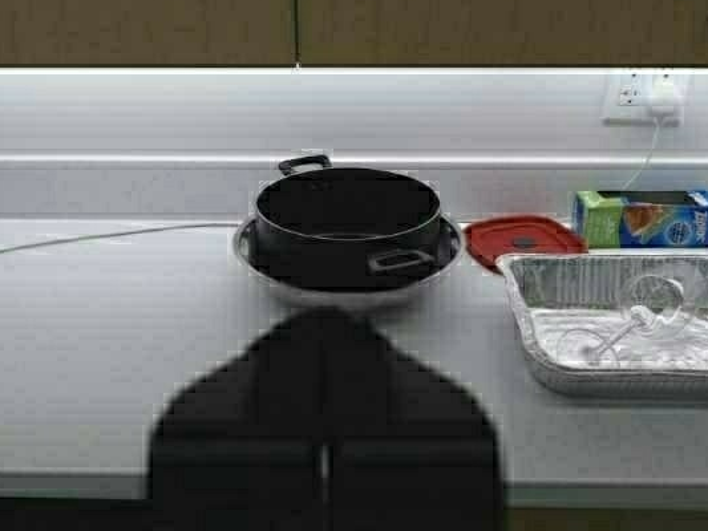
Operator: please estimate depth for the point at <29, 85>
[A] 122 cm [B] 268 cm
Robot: [A]
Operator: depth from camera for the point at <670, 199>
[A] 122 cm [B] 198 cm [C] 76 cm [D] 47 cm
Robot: [A]
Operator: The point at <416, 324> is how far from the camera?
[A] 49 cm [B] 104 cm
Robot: [B]
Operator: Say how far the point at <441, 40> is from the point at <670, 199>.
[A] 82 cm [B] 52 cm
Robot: [B]
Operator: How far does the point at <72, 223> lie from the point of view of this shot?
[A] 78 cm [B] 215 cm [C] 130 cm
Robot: [C]
